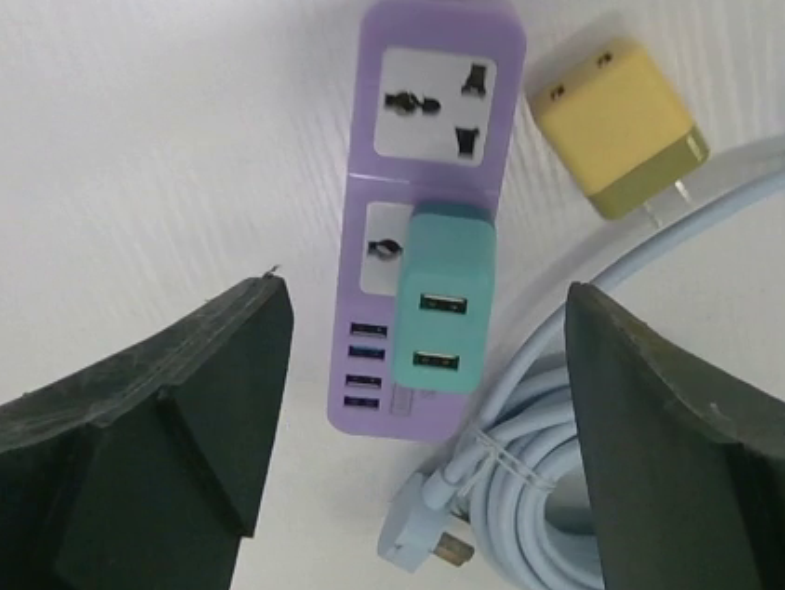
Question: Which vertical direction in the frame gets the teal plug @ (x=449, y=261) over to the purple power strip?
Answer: up

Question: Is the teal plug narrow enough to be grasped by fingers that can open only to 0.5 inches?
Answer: no

